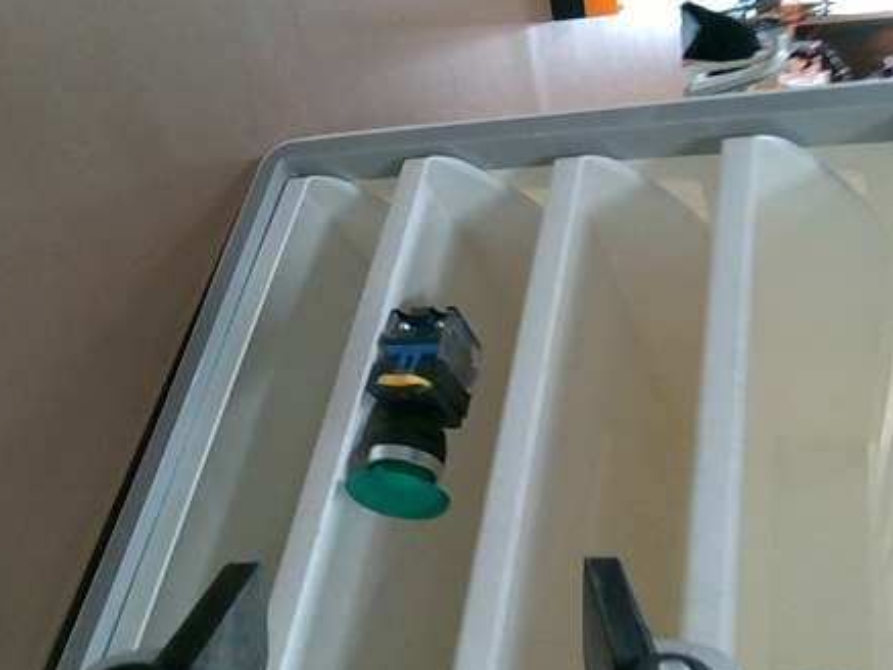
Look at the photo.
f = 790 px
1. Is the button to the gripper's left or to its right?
left
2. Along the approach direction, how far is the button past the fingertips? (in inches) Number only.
5.2
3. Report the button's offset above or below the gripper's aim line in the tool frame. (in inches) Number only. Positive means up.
+0.3
